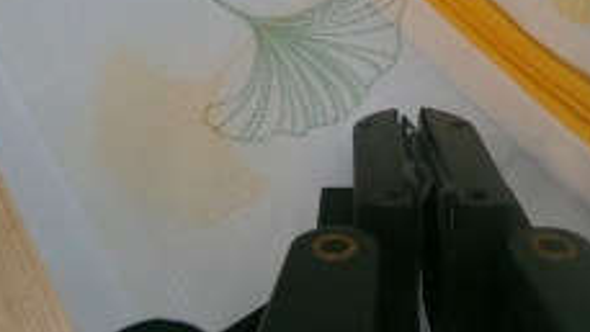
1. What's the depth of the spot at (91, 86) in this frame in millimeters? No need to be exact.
137
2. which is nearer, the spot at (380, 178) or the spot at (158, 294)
spot at (380, 178)
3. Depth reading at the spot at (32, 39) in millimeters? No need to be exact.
148
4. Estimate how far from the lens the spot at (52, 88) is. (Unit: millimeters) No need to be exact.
140
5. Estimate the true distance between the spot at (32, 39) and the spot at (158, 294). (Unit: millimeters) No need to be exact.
78
